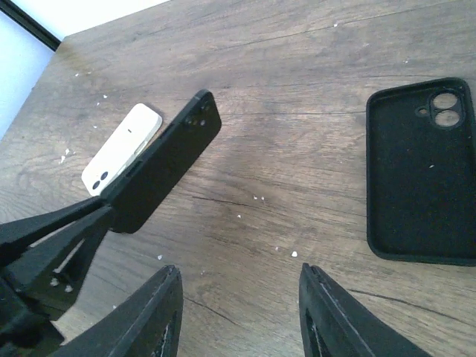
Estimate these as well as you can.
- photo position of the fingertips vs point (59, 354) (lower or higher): higher
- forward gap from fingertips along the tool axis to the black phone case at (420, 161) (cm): 14
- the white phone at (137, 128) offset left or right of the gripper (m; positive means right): -0.15
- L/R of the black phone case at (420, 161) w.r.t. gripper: right
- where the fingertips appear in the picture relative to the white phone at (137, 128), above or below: below
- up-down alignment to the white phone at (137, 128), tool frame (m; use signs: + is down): 0.04
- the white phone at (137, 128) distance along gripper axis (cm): 35
